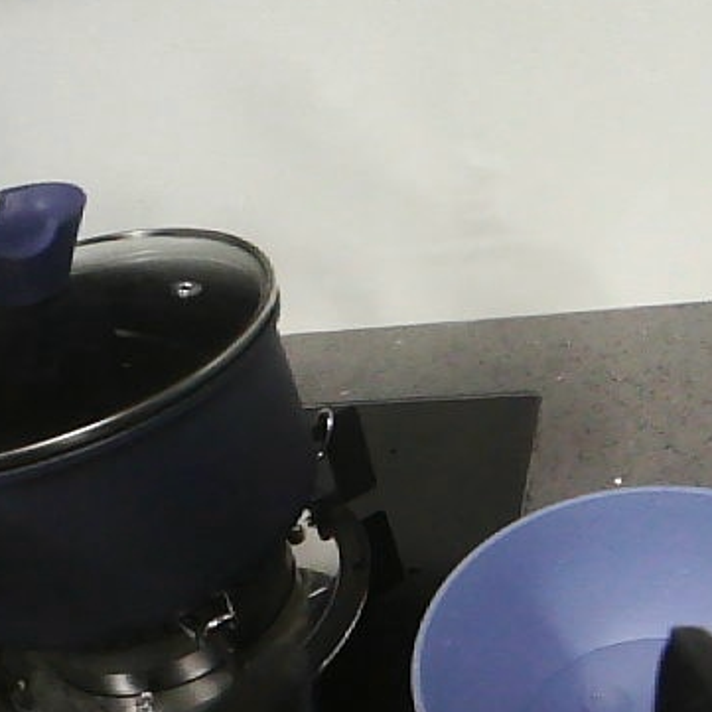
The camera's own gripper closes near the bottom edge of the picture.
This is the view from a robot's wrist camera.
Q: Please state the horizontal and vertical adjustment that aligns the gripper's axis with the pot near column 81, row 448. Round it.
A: 13 cm left; 4 cm down
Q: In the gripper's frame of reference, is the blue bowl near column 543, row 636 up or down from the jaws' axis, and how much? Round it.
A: 13 cm down
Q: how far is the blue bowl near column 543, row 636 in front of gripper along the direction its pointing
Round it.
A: 22 cm
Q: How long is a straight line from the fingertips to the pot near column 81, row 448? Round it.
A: 23 cm
